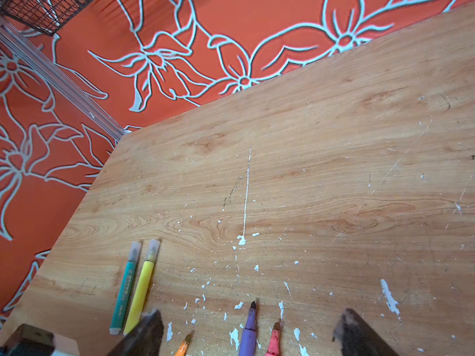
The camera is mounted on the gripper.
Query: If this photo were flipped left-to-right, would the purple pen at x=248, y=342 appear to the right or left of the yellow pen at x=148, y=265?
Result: Left.
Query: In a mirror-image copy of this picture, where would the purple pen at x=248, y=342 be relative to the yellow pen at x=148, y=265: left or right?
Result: Left.
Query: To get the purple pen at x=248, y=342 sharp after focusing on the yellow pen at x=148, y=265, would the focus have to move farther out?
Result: No.
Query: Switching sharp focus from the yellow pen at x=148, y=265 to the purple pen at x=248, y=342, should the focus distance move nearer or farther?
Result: Nearer.
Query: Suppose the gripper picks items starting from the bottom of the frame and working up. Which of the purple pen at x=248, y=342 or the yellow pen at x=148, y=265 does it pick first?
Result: The purple pen.
